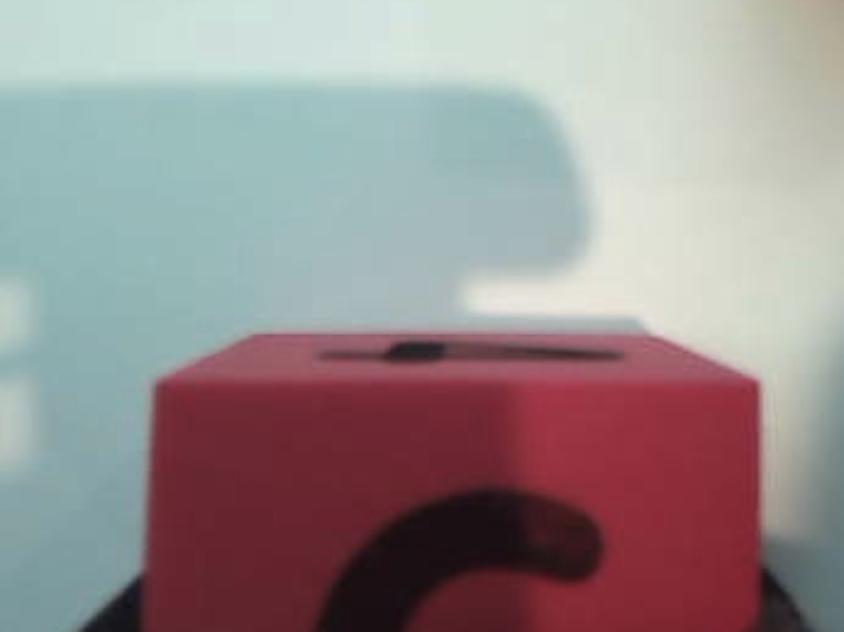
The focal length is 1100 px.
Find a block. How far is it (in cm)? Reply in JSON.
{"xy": [430, 538], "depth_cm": 9.0}
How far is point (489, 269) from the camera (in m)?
0.144
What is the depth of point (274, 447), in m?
0.090
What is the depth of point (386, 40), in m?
0.145
